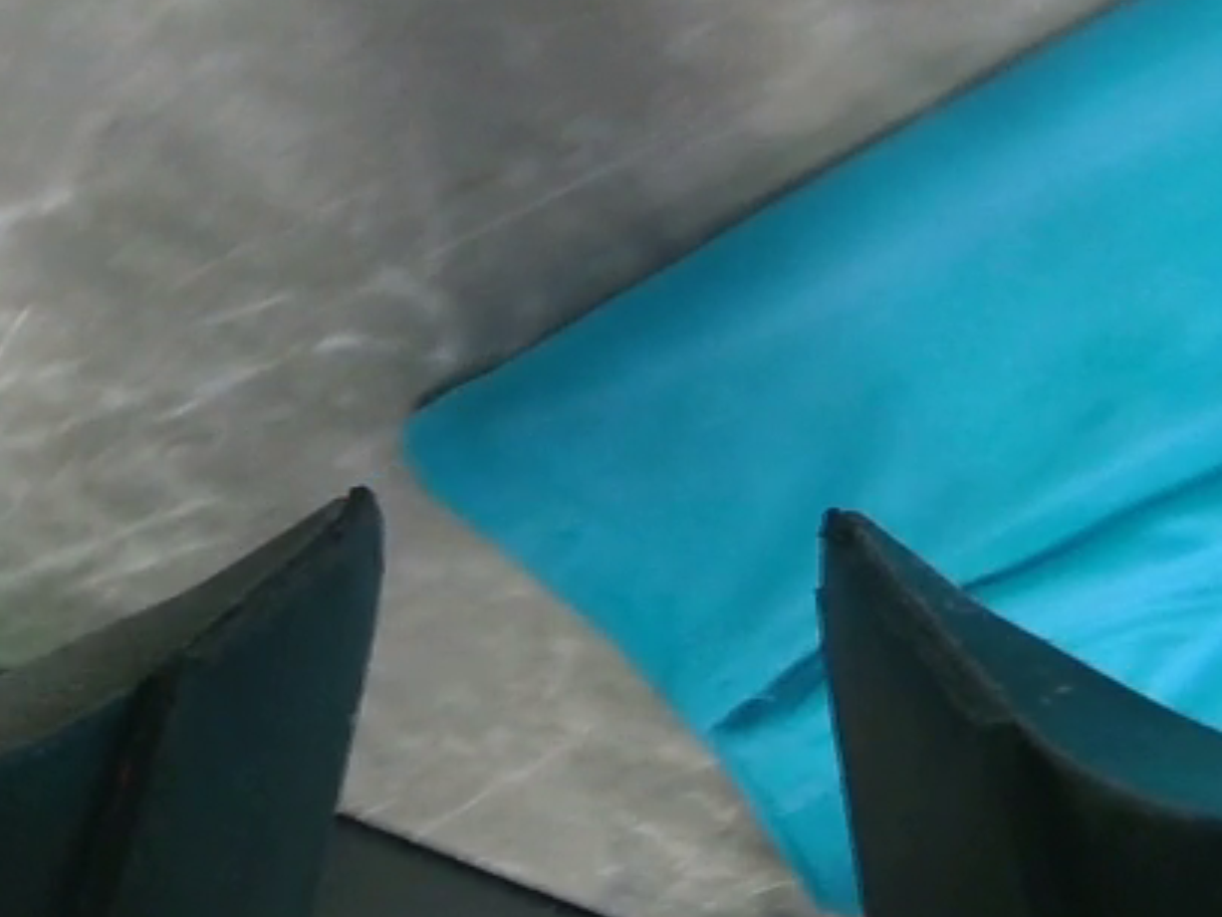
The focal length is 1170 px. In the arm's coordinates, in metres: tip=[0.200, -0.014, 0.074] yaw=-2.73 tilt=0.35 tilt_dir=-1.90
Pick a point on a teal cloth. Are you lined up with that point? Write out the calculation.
Teal cloth: pixel (1196, 336)
Going straight down, the gripper lands at: (522, 269)
Offset right in the image ≈ 0.137 m
Offset up in the image ≈ -0.028 m
Image right, in the arm's axes = (cos(yaw), sin(yaw)) = (cos(-2.73), sin(-2.73)) = (-0.916, -0.400)
Image up, in the arm's axes = (-sin(yaw), cos(yaw)) = (0.400, -0.916)
Move = offset right * image right + offset up * image up = 0.137 * (-0.916, -0.400) + (-0.028) * (0.400, -0.916) = (-0.137, -0.029) m
New position = tip + move = (0.200, -0.014) + (-0.137, -0.029) = (0.063, -0.043) m
Length of the move = sqrt((-0.137)^2 + (-0.029)^2) = 0.140 m
Lined up (within 0.02 m)? 0.140 >= 0.02, so no
